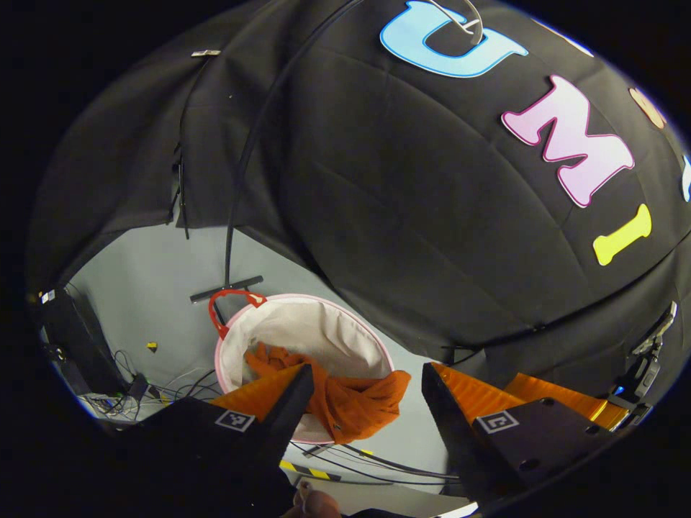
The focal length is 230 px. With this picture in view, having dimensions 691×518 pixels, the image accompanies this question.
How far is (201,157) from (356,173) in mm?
548

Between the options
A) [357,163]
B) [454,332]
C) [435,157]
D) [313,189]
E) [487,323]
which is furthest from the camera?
[454,332]

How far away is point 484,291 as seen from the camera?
0.68 metres

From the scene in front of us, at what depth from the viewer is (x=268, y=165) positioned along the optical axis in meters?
0.67

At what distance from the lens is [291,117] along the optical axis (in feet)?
1.68

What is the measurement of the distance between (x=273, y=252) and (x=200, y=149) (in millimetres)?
574

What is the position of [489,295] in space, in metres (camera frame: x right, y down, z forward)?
(0.503, 0.145, 0.685)

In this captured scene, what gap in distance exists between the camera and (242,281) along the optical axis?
841mm

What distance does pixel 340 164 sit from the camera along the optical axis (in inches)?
22.54

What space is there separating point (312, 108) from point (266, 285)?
732mm

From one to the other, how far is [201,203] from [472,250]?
97.9 centimetres

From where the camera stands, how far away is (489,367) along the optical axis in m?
0.89

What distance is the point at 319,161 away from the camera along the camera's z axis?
1.934 ft

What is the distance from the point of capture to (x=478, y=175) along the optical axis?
1.454 feet

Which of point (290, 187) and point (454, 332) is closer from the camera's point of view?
point (290, 187)

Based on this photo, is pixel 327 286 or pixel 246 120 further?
pixel 327 286

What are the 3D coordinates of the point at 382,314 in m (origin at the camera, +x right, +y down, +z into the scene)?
(0.168, 0.289, 1.024)

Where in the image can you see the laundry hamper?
(369, 338)
